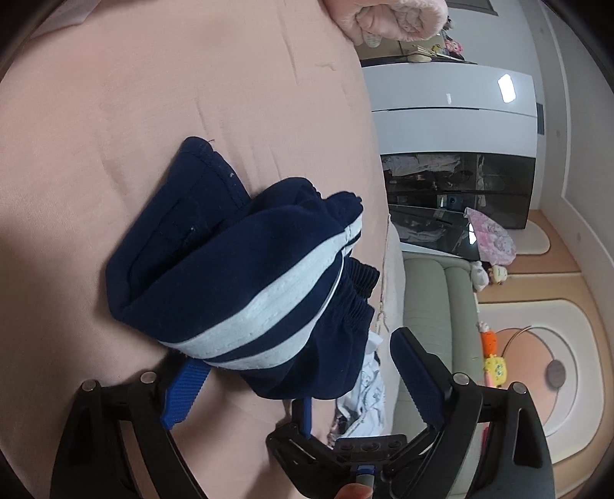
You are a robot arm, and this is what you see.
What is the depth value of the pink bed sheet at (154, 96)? 86 millimeters
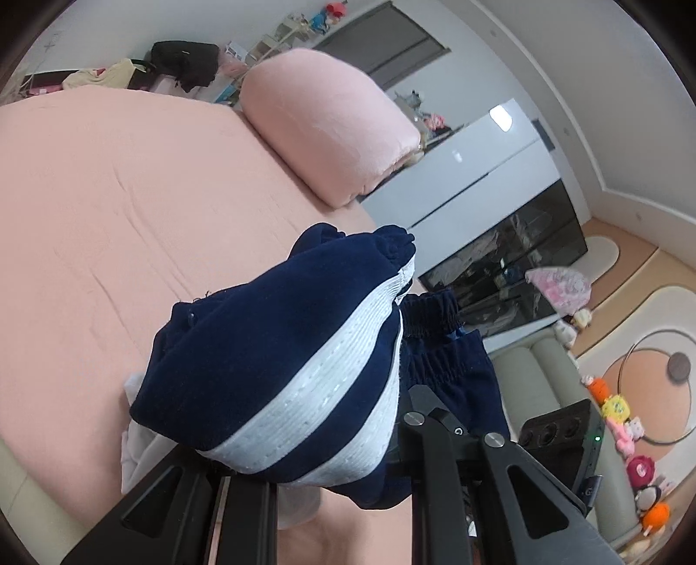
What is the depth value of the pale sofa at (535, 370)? 1299 millimeters
